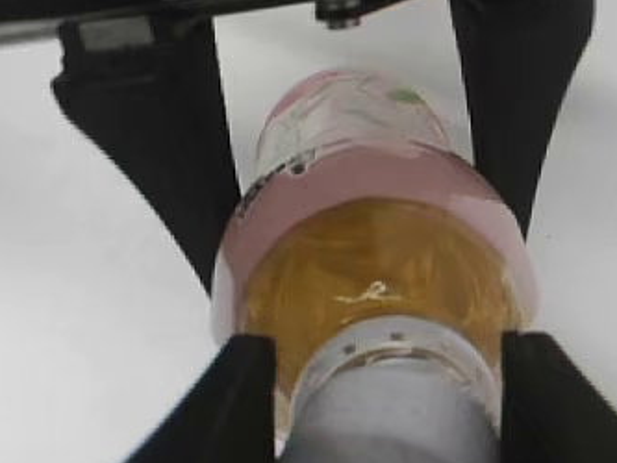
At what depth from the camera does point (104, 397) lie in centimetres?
31.9

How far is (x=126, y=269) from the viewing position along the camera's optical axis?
1.065ft

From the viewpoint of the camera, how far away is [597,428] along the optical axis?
3.57 inches

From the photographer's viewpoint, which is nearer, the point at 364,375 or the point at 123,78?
the point at 364,375

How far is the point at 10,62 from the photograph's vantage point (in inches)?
13.02

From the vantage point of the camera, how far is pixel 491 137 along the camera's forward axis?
186 mm

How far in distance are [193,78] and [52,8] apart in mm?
28

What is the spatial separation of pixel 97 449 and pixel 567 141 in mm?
203

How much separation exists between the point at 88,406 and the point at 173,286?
0.048 m

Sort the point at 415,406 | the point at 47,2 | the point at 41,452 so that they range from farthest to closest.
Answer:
the point at 41,452 → the point at 47,2 → the point at 415,406

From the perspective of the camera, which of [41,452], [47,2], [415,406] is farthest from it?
[41,452]

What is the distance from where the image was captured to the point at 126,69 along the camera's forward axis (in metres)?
0.175

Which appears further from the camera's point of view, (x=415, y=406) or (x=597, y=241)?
(x=597, y=241)

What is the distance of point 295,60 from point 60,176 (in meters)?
0.093

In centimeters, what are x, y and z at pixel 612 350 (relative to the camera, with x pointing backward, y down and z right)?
(-33.4, 4.5, 11.4)

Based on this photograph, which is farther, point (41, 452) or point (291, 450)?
point (41, 452)

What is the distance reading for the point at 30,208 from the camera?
325 millimetres

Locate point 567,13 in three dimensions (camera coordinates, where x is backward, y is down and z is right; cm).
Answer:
(-17.1, -4.2, 5.0)

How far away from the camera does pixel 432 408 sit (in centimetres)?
10.7

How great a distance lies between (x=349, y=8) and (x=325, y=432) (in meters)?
0.088

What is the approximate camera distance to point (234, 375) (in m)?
0.106

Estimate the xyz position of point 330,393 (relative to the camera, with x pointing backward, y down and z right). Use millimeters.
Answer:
(-113, 20, 3)

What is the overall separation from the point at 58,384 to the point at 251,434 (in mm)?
234
